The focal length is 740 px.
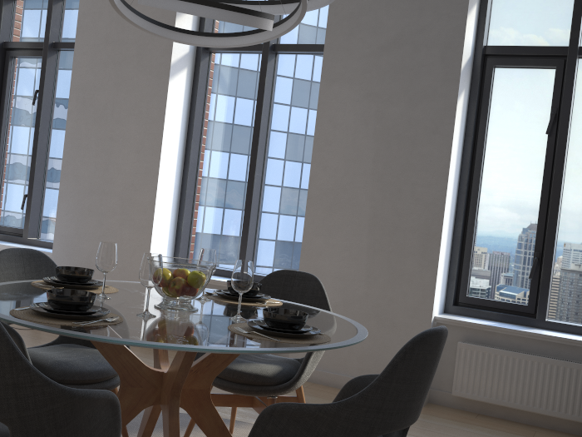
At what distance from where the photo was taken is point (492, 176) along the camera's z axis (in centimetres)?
524

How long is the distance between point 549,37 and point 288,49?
1966mm

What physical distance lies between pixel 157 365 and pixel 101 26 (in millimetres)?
4016

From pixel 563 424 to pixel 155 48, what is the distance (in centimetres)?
406

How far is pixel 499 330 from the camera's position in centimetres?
480

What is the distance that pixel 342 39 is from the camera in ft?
17.2

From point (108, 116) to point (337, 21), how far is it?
6.85 ft

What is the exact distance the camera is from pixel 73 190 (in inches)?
244

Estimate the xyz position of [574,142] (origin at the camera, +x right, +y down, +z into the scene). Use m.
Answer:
(1.92, -0.51, 5.03)

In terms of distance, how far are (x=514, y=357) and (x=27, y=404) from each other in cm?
353

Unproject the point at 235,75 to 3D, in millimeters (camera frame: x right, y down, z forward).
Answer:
(-461, -1190, 6135)

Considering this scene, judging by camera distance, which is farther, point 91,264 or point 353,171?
point 91,264

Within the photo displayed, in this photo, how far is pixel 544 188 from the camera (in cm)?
505

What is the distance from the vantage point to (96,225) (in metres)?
6.10

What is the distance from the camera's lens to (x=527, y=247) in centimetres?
513

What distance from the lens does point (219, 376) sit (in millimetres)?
3331

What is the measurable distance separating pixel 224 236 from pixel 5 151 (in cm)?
260

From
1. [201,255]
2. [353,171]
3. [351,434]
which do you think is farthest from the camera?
[353,171]

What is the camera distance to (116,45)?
6073 millimetres

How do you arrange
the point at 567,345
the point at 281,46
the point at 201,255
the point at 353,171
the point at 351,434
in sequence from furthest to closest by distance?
the point at 281,46, the point at 353,171, the point at 567,345, the point at 201,255, the point at 351,434

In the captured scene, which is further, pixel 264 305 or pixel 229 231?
pixel 229 231

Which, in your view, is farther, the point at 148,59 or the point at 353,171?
the point at 148,59

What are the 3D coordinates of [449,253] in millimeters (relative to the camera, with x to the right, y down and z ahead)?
(1109, 245, 5178)
